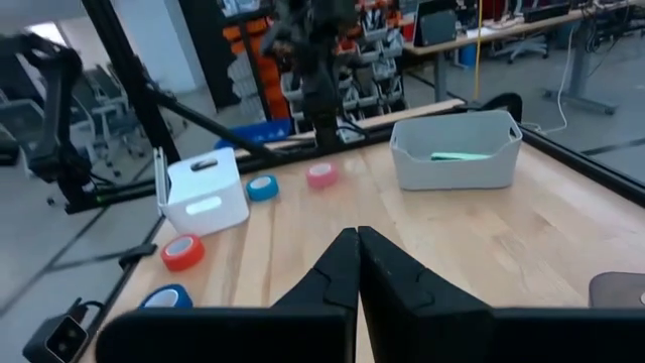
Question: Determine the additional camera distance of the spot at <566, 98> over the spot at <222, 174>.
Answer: 213.2 centimetres

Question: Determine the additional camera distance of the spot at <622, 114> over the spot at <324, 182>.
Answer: 180.1 centimetres

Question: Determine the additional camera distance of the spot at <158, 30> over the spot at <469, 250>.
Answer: 408.0 centimetres

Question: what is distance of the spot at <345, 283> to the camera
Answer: 6.6 centimetres

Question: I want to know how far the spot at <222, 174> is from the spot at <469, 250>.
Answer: 49.3 centimetres

